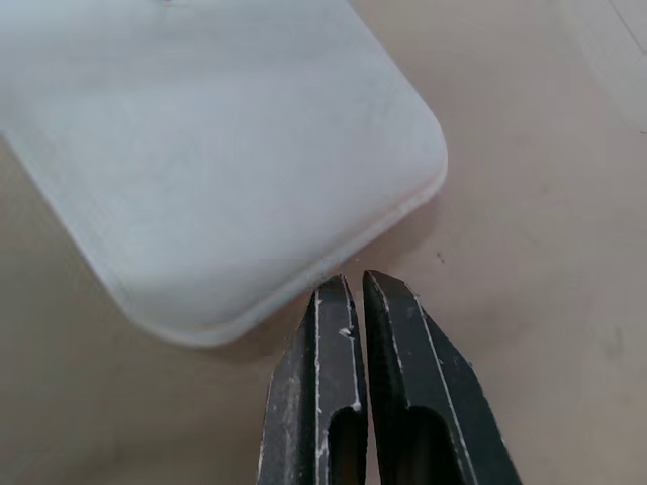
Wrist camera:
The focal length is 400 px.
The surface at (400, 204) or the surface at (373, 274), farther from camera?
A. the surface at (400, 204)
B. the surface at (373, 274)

A. the surface at (400, 204)

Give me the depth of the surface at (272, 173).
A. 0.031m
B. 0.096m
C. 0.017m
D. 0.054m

B. 0.096m

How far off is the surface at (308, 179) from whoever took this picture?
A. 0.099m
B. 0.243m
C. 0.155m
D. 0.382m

A. 0.099m

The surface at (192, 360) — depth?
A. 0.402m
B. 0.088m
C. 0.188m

B. 0.088m

